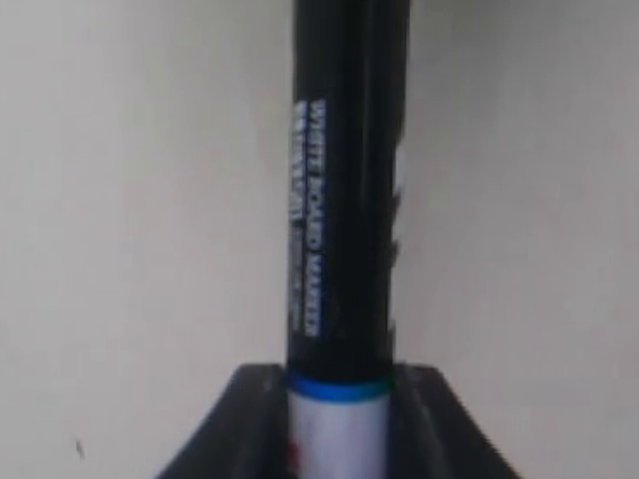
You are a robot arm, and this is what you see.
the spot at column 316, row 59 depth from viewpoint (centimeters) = 10.1
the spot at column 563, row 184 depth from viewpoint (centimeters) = 13.2
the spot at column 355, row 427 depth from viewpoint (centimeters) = 10.8
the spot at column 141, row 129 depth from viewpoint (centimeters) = 15.8
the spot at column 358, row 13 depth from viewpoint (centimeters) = 9.8
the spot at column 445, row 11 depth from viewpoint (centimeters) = 13.4
